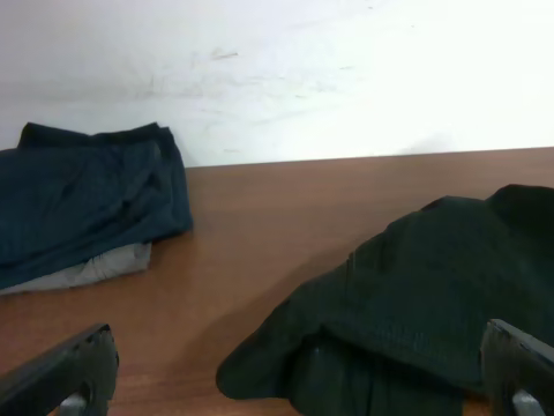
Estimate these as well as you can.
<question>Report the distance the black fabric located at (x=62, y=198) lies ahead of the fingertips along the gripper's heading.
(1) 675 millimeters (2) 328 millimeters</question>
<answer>(2) 328 millimeters</answer>
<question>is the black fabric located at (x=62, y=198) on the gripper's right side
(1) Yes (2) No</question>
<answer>(2) No</answer>
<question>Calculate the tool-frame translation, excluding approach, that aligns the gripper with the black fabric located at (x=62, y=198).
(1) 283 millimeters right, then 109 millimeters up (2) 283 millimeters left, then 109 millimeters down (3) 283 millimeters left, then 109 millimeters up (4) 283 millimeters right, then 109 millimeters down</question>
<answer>(2) 283 millimeters left, then 109 millimeters down</answer>
